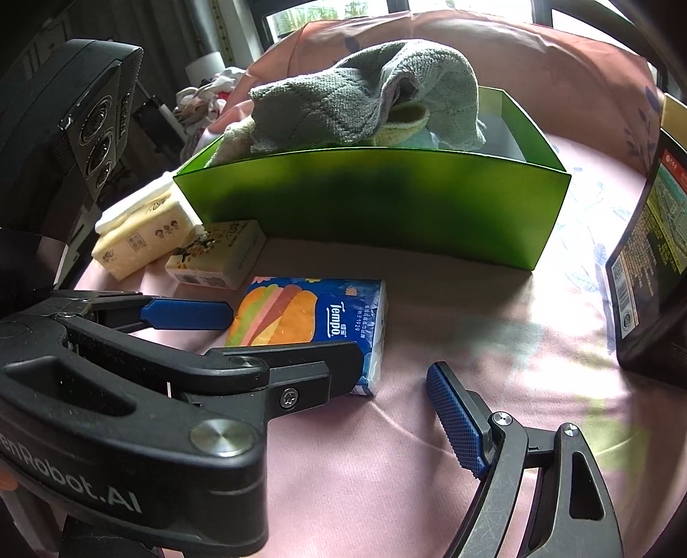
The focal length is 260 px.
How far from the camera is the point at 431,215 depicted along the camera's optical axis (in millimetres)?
134

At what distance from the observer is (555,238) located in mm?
145

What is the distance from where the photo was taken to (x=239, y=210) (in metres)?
0.18

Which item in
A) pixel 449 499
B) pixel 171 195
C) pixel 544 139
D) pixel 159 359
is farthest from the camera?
pixel 171 195

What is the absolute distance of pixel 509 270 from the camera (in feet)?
0.46

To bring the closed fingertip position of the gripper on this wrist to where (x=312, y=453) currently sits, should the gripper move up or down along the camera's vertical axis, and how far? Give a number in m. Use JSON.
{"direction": "down", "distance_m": 0.035}

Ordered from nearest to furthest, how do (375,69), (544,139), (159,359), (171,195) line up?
(159,359) → (544,139) → (375,69) → (171,195)

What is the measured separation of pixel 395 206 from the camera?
0.14 meters

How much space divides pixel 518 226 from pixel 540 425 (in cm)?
10.1

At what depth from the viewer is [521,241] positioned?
12.1 centimetres

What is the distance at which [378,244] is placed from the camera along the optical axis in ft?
0.56

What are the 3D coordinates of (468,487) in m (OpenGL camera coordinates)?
(0.054, -0.081, -0.079)

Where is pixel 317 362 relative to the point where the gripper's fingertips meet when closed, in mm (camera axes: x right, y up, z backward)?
(-8, 17, 57)

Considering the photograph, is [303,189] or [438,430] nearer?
[438,430]

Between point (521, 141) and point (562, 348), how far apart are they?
0.526 feet

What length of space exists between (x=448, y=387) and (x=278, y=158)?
0.14m

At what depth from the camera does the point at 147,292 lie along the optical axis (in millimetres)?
191

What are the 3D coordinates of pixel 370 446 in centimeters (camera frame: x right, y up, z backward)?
(1.3, -6.6, -10.1)

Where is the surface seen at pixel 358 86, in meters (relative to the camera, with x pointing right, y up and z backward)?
(0.011, 0.133, -0.131)

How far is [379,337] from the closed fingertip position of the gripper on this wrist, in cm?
2.7

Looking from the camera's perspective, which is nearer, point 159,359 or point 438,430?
point 159,359

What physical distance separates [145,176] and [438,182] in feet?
8.07

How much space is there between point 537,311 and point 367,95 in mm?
165

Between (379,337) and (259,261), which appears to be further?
(259,261)

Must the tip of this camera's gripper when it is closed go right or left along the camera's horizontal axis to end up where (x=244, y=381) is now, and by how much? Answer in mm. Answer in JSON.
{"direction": "left", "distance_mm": 19}

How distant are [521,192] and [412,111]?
0.269 ft

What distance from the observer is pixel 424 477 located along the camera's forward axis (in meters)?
0.09
